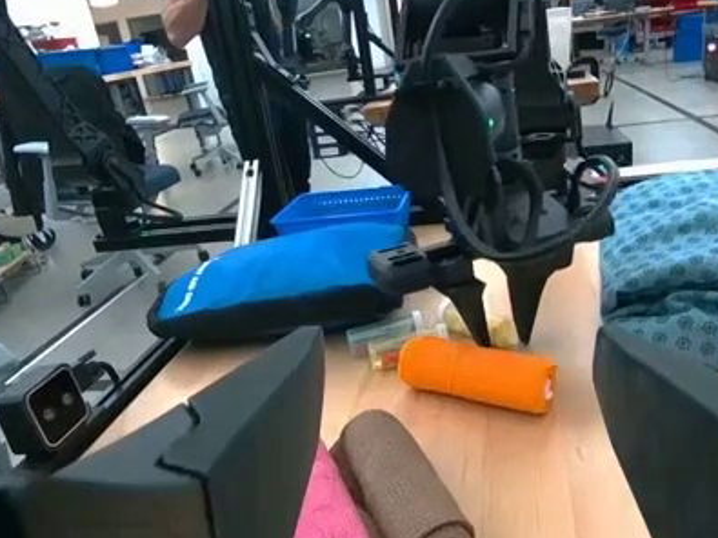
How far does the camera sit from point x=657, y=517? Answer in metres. Somewhere near 0.083 metres.
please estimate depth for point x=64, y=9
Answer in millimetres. That's 4661 millimetres.
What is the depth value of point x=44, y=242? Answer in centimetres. I'd say 370.9 centimetres.
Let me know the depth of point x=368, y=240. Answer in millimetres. Roughly 557 millimetres from the viewpoint.
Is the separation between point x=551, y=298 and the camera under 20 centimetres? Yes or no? no
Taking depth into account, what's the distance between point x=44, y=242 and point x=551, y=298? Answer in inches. I get 149.6 inches.
